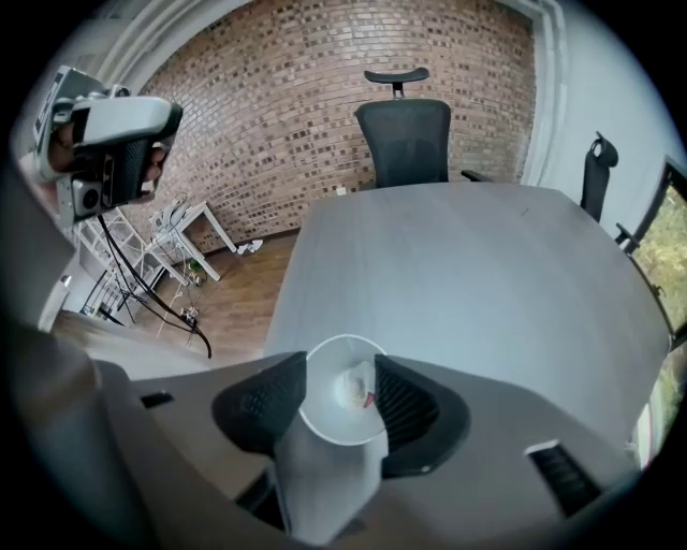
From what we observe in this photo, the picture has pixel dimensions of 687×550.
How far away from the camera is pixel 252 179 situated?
1.41 m

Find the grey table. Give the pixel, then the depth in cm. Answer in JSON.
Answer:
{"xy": [472, 280], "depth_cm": 22.6}

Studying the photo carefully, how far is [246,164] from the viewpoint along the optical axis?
1287 mm

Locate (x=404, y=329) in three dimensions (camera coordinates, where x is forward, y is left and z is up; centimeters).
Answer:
(20.7, -8.6, -7.3)

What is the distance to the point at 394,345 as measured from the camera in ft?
0.64

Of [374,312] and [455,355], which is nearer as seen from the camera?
[455,355]

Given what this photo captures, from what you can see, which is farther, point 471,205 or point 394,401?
point 471,205

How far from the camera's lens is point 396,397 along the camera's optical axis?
0.07 metres

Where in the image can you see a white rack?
(127,243)

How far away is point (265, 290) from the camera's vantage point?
1418 mm

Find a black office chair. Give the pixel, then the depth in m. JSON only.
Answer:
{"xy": [405, 139], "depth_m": 0.687}

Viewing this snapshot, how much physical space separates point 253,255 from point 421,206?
195.3 centimetres

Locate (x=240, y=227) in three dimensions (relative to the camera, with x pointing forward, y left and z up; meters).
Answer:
(1.844, 1.293, 0.627)

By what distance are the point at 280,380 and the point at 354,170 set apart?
168.2 cm

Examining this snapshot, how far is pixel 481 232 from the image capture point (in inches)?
11.29

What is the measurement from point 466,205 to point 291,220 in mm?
1772

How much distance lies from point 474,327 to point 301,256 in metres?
0.34

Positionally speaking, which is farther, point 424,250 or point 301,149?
point 301,149

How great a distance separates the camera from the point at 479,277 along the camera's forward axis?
0.740 feet

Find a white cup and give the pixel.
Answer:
(323, 414)

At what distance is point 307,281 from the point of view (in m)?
0.30
